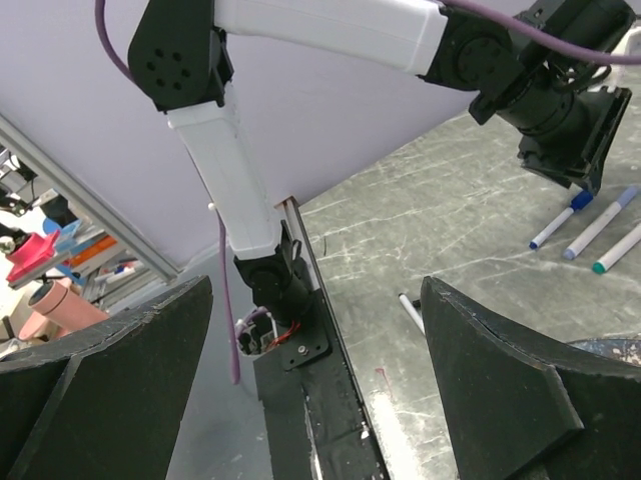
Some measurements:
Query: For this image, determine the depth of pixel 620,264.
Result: 16.5 in
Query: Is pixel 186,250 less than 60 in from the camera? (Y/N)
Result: Y
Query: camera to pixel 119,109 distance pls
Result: 24.9 in
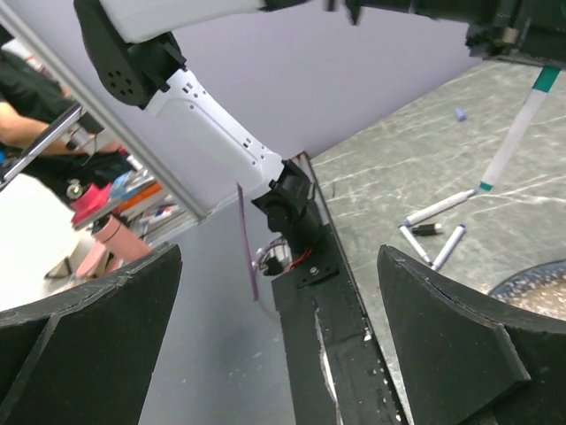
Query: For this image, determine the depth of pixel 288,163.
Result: 20.6 in
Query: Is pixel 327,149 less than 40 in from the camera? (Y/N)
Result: Y
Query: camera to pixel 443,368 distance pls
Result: 3.3 in
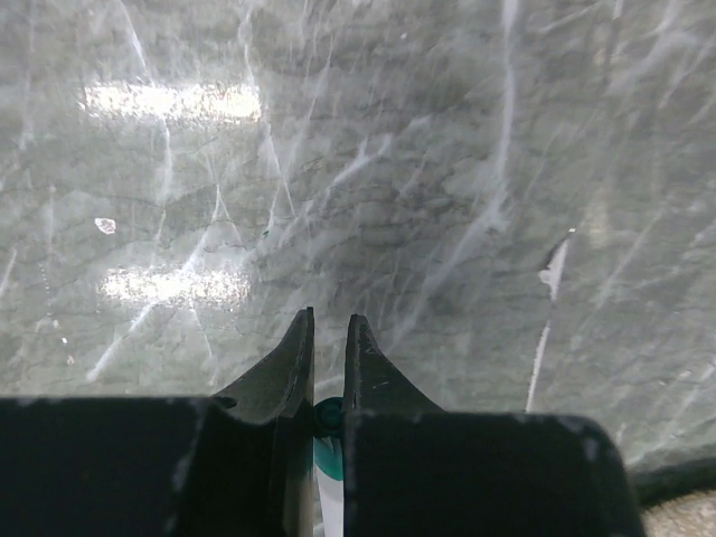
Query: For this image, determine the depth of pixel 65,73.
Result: 5.5 in
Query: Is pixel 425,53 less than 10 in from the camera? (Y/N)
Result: Y
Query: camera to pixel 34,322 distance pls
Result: 6.5 in
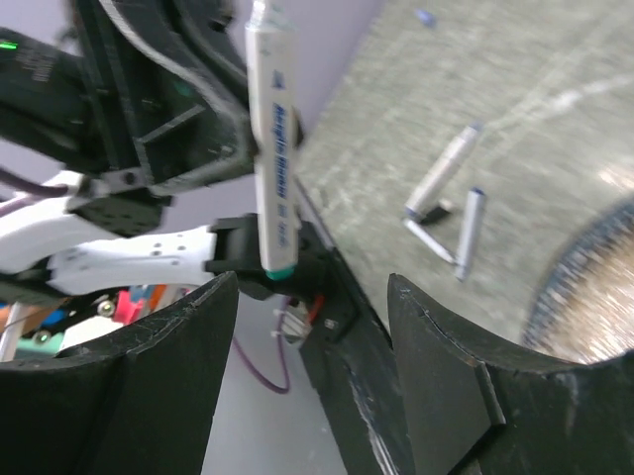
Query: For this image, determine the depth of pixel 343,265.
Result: 19.3 in
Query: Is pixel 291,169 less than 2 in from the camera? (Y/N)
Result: N
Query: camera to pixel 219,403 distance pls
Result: 26.3 in
